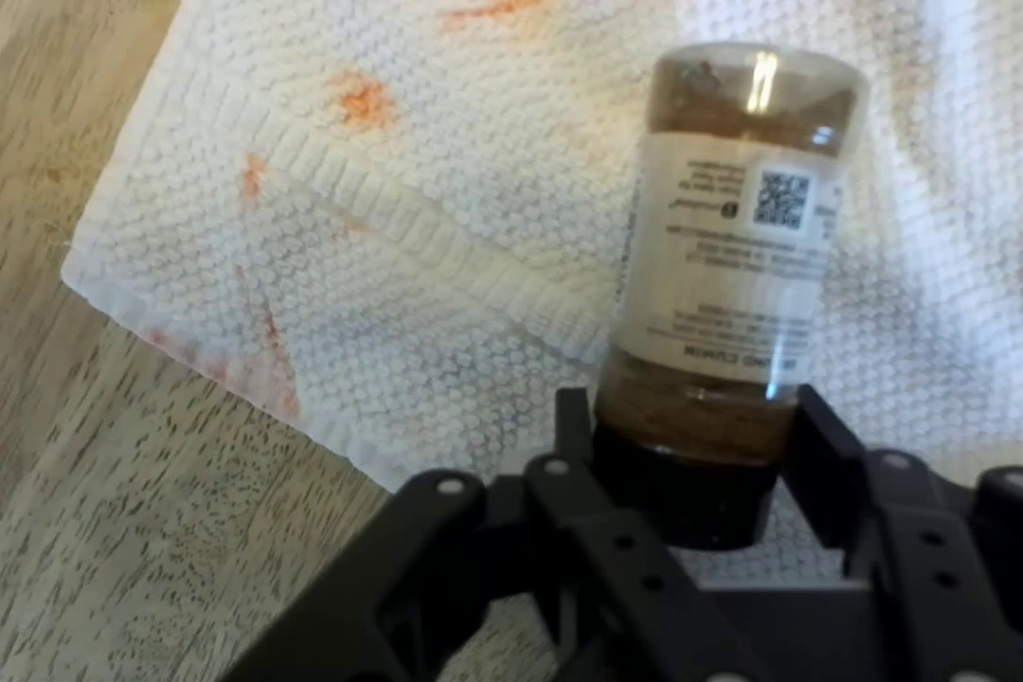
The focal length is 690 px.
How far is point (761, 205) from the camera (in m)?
0.131
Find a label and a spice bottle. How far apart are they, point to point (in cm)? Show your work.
Label: pixel (738, 197), depth ≈ 13.1 cm
Spice bottle: pixel (755, 107), depth ≈ 12.9 cm
Gap in the image plane ≈ 1.6 cm
Depth gap = 13.1 - 12.9 = 0.2 cm
Distance = sqrt(gap in the image plane^2 + depth gap^2) = sqrt(1.6^2 + 0.2^2) = 1.6 cm
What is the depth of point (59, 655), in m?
0.219
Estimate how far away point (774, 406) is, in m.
0.141
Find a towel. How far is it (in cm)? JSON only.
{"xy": [350, 235], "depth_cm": 19.3}
